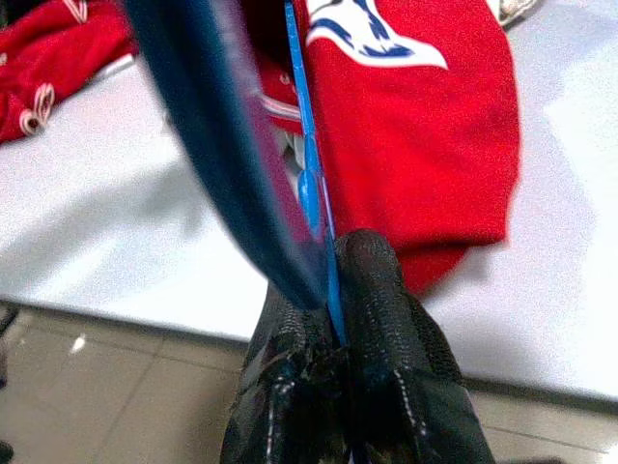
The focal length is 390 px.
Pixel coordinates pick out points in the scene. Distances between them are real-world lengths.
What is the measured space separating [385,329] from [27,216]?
13.15 inches

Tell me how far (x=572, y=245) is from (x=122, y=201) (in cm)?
30.1

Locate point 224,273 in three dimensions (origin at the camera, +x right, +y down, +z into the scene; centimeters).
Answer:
(-5.0, 2.7, 23.4)

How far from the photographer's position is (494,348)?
17.4 cm

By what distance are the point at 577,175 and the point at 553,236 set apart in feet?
0.173

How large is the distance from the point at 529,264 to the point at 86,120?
432 mm

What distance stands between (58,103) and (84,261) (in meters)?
0.293

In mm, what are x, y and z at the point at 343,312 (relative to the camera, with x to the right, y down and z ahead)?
(6, 15, 69)

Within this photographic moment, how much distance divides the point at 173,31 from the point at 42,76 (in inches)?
21.87

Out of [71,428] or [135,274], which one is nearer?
[135,274]

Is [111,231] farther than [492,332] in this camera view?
Yes

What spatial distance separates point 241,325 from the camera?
0.672ft

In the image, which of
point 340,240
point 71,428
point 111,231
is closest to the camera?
point 340,240

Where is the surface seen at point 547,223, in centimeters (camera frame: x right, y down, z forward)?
(13.2, -0.2, 21.5)

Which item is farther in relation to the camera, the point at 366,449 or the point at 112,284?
the point at 112,284

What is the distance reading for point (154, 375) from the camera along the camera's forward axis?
0.911 m

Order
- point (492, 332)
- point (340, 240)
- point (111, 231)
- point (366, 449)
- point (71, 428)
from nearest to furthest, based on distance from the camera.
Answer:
point (366, 449)
point (340, 240)
point (492, 332)
point (111, 231)
point (71, 428)

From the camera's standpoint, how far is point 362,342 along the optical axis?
0.062 meters

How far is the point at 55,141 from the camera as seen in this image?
1.279 ft

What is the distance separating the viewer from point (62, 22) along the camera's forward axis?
1.692 feet

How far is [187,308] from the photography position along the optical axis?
21.7cm

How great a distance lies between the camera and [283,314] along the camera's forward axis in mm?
63

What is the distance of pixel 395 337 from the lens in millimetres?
60
